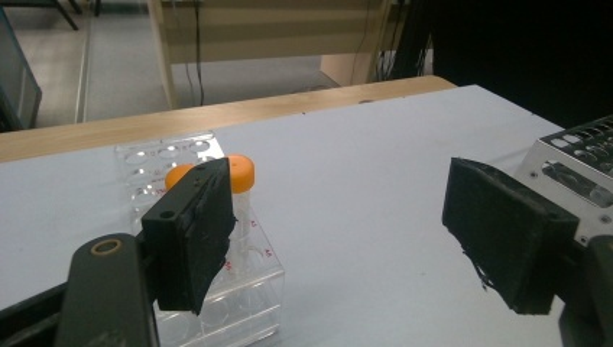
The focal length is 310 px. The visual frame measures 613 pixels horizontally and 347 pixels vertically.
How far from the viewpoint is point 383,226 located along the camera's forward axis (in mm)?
309

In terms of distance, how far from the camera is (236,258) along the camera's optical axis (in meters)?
0.180

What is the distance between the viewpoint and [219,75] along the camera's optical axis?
2165mm

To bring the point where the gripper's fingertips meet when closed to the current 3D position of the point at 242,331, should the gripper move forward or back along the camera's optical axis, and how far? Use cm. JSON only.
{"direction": "forward", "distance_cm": 9.9}

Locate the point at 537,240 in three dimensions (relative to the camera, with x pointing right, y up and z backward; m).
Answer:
(0.049, -0.014, -0.066)

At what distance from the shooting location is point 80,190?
0.999ft

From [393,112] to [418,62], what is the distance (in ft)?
3.916

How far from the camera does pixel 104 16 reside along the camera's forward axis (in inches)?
119.06

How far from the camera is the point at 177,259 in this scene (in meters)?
0.067

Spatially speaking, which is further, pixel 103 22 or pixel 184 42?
pixel 103 22

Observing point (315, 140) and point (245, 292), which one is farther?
point (315, 140)

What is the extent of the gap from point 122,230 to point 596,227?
1.442 feet

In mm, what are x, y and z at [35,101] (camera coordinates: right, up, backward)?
(-1283, 340, -1476)

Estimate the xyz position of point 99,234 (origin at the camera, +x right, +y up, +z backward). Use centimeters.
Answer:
(-17.7, -5.2, -26.6)

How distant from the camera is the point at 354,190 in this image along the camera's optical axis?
347 millimetres

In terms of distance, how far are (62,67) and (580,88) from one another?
8.853 ft

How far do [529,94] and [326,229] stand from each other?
111.6cm

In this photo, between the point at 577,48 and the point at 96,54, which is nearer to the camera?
the point at 577,48

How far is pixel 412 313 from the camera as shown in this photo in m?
0.240

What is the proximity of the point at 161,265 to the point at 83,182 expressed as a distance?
312 mm

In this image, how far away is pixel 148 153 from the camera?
0.247 meters

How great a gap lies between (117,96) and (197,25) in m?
0.799

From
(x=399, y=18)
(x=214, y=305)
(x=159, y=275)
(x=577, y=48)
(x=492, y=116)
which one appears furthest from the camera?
(x=399, y=18)

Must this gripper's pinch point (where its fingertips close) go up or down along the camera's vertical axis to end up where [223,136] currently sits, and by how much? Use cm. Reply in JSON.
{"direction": "up", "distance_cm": 4.9}

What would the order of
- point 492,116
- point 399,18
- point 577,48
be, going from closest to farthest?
1. point 492,116
2. point 577,48
3. point 399,18

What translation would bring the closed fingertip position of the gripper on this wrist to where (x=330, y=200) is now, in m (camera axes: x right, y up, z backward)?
(0.015, -0.026, -0.218)

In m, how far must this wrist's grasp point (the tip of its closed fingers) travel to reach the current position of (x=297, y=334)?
0.156
